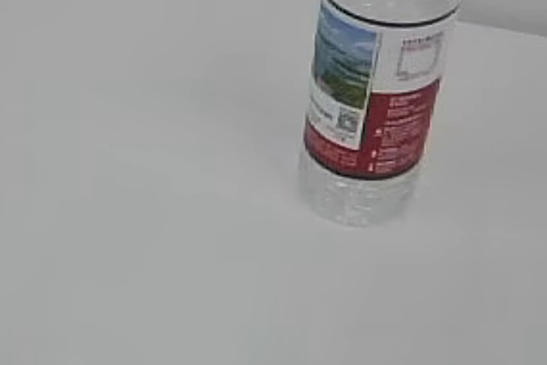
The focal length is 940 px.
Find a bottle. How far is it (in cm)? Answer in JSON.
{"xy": [390, 4], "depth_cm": 40.6}
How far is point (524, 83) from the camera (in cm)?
59.9
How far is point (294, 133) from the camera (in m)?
0.556
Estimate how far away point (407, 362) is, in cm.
44.1
